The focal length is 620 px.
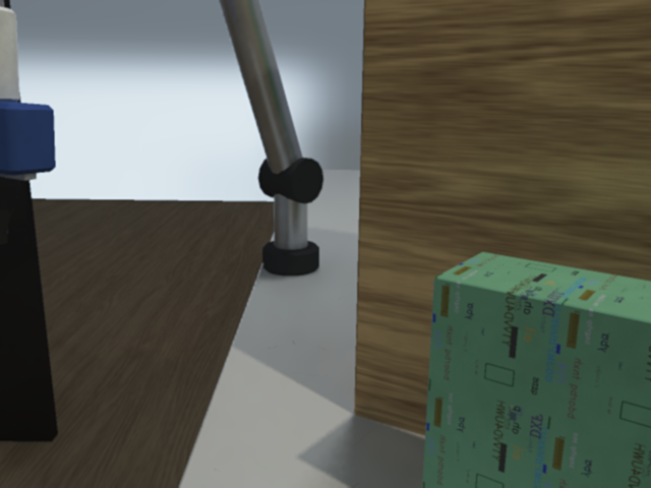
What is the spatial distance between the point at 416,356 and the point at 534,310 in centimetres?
17.0

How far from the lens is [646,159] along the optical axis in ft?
1.20

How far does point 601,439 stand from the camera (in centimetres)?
30.4

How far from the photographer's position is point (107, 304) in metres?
2.70

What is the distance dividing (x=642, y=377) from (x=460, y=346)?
0.09m

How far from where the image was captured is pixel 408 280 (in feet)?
1.51

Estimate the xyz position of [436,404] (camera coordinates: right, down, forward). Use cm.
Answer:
(6.4, 9.2, 35.8)

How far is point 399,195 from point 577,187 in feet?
0.40

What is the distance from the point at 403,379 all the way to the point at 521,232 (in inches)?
5.88

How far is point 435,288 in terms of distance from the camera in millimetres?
343

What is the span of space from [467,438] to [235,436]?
200 mm

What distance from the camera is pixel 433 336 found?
0.35 m

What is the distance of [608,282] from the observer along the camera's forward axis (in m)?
0.34

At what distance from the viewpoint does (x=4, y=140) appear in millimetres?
522

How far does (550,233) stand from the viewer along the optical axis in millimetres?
402

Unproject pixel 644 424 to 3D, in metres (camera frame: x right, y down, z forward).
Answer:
(0.150, 0.085, 0.291)

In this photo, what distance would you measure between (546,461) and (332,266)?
608mm

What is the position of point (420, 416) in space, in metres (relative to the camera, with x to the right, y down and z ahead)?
(0.074, 0.133, 0.480)
